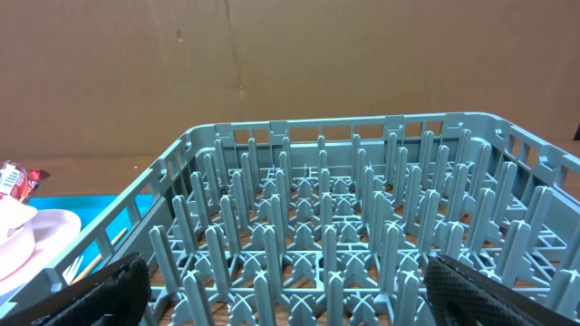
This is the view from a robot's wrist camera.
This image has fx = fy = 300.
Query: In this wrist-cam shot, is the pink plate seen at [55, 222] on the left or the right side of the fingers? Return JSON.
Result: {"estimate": "left"}
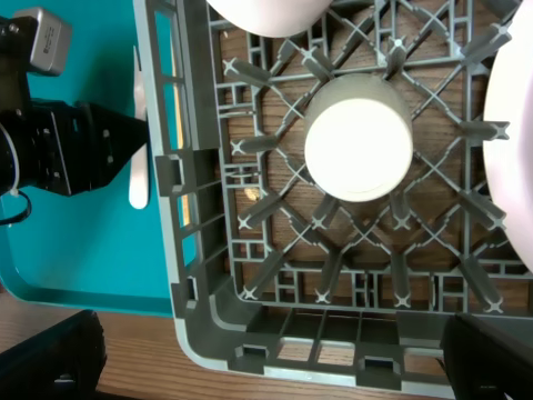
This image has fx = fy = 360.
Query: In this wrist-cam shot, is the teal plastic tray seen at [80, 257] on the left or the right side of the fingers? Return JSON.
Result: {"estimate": "left"}
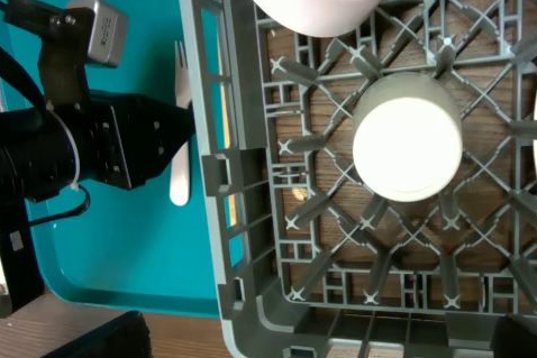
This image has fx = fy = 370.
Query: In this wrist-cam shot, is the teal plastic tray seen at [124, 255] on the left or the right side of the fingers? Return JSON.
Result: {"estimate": "left"}
